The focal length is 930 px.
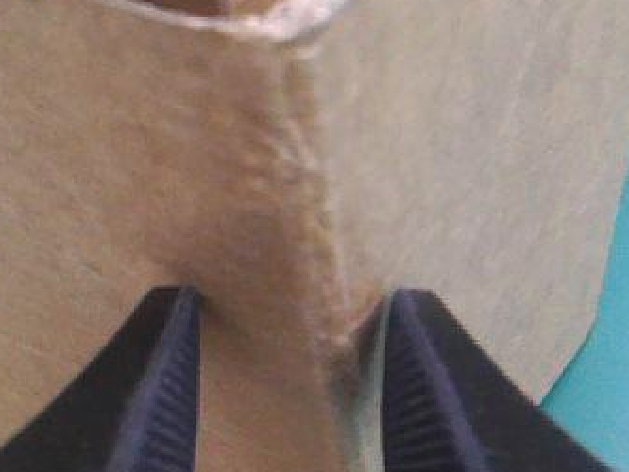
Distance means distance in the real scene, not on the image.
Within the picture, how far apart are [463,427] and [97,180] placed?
0.050m

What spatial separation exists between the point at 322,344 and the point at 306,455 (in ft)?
0.127

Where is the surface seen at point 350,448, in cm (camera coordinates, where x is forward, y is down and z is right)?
(13.6, 2.9, 0.5)

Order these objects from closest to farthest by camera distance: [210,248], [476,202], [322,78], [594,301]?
[322,78] → [210,248] → [476,202] → [594,301]

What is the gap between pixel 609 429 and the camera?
0.248 metres

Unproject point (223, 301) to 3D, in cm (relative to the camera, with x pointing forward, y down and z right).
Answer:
(11.6, 0.8, -1.1)

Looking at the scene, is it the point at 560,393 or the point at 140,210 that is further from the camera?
the point at 560,393

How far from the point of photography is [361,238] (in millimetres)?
105

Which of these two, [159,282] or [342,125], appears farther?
[159,282]

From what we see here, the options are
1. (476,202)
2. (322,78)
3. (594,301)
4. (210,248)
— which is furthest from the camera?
(594,301)

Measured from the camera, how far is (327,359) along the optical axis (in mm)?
114

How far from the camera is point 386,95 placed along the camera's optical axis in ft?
0.315

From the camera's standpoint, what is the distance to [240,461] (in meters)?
0.164

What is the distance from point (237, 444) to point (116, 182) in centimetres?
6.6

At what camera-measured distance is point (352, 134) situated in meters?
0.093

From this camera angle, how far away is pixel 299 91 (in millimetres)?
82

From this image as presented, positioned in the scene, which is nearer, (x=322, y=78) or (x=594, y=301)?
(x=322, y=78)

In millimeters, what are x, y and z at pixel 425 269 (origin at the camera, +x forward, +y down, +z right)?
(129, 4, 15)

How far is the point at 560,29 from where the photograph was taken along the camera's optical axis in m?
0.138

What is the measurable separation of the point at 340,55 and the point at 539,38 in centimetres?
5.8

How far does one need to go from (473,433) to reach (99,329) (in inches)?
2.83

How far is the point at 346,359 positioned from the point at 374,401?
21mm

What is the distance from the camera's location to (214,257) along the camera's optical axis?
4.29 inches
